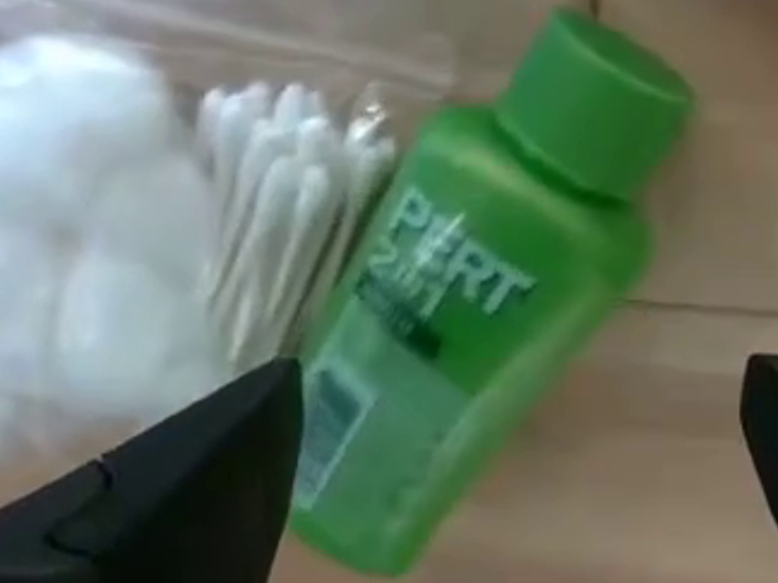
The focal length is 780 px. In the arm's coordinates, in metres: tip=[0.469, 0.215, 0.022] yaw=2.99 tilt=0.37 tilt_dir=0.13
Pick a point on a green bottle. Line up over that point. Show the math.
Green bottle: at (471, 308)
Going straight down, the gripper lands at: (548, 396)
Offset right in the image ~ -0.011 m
Offset up in the image ~ 0.012 m
Image right, in the arm's axes = (cos(yaw), sin(yaw)) = (cos(2.99), sin(2.99)) = (-0.989, 0.151)
Image up, in the arm's axes = (-sin(yaw), cos(yaw)) = (-0.151, -0.989)
Move = offset right * image right + offset up * image up = -0.011 * (-0.989, 0.151) + 0.012 * (-0.151, -0.989) = (0.009, -0.014) m
New position = tip + move = (0.469, 0.215) + (0.009, -0.014) = (0.478, 0.201) m
Length of the move = sqrt(0.009**2 + (-0.014)**2) = 0.017 m
Lined up before the move (within 0.02 m)? 0.017 < 0.02, so yes
